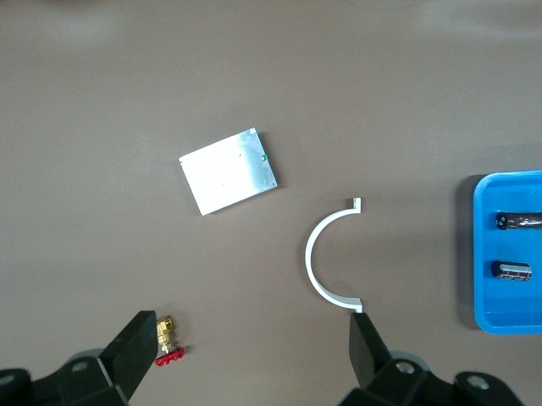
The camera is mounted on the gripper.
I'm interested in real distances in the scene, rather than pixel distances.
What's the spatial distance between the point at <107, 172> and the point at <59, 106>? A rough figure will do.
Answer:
Approximately 137 millimetres.
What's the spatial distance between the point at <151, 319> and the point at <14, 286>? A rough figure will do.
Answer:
Approximately 608 millimetres.
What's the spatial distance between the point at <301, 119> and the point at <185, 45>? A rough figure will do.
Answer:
Approximately 228 millimetres.
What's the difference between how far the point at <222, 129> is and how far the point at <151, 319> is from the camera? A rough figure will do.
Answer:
Approximately 403 millimetres.
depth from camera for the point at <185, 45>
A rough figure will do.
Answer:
Approximately 541 millimetres.
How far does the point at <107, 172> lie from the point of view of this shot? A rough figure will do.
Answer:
Approximately 562 millimetres.
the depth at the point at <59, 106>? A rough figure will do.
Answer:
Approximately 556 millimetres.
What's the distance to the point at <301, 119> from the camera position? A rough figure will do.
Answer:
Approximately 543 millimetres.
